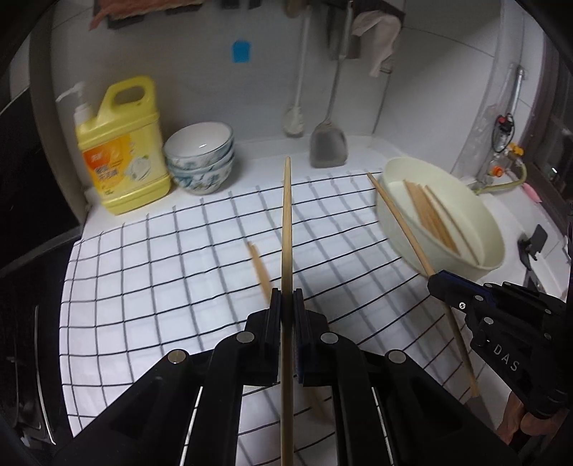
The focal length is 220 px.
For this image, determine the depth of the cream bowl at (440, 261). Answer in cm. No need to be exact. Approximately 24 cm.
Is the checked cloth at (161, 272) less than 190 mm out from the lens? No
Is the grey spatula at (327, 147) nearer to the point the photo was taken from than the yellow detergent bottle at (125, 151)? No
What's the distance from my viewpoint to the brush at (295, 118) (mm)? I'd say 415 mm.
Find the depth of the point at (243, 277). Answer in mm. 264 mm.
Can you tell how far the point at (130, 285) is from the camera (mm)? I'd say 231 mm.
